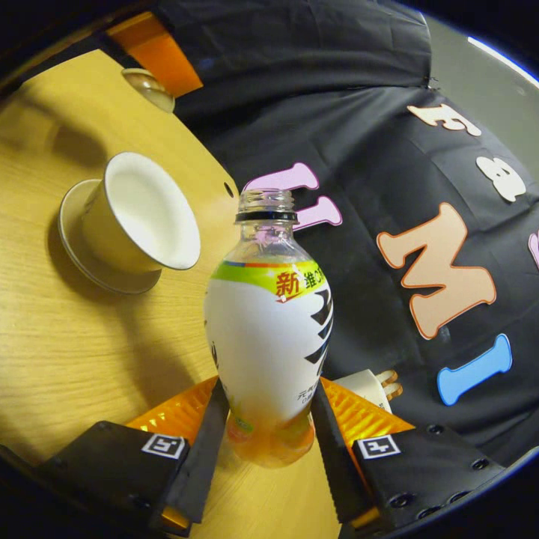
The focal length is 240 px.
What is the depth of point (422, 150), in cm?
68.4
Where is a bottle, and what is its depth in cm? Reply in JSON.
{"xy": [269, 304], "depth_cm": 8.6}
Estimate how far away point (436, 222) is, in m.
0.66
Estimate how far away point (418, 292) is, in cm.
65.6
